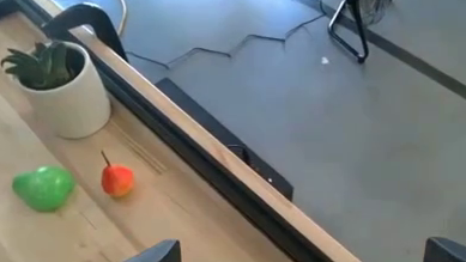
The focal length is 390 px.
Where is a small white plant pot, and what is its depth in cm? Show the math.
Pixel: (72, 108)
Edges: (35, 111), (99, 76)
Apparent size = sqrt((99 - 35)^2 + (111 - 76)^2) = 73 px
Real size: about 7.5 cm
Depth = focal length * real size / apparent size = 390 * 7.5 / 73 = 40.1 cm
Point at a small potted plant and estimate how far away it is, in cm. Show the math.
Pixel: (54, 72)
Edges: (31, 105), (91, 62)
Apparent size = sqrt((91 - 31)^2 + (105 - 62)^2) = 74 px
Real size: about 7.5 cm
Depth = focal length * real size / apparent size = 390 * 7.5 / 74 = 39.5 cm
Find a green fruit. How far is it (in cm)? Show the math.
Pixel: (43, 187)
Edges: (26, 203), (61, 167)
Apparent size = sqrt((61 - 26)^2 + (203 - 167)^2) = 50 px
Real size: about 4.7 cm
Depth = focal length * real size / apparent size = 390 * 4.7 / 50 = 36.7 cm
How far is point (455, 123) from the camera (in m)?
1.574
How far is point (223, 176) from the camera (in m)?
0.395
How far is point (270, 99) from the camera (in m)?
1.632
